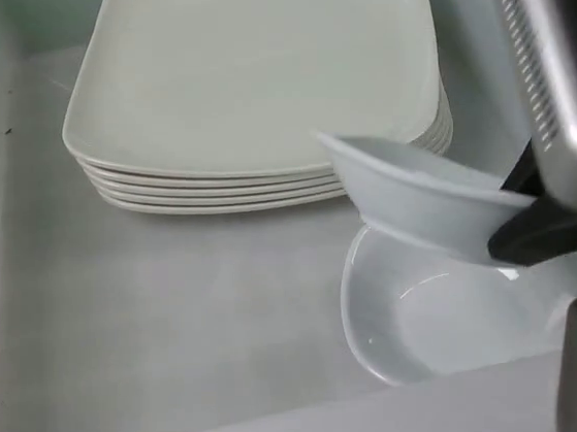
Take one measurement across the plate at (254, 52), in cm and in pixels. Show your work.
Real size ≈ 24.7 cm
Edges: (79, 77), (436, 55)
Size in pixels = √((436 - 79)² + (77 - 55)²) = 358 px
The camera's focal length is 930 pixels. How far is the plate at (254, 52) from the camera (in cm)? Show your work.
Depth = focal length × real size / size in pixels = 930 × 24.7 / 358 = 64.2 cm
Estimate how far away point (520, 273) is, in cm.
51.6
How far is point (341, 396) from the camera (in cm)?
48.6
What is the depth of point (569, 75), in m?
0.231
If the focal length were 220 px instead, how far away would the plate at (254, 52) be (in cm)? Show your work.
Depth = focal length × real size / size in pixels = 220 × 24.7 / 358 = 15.2 cm
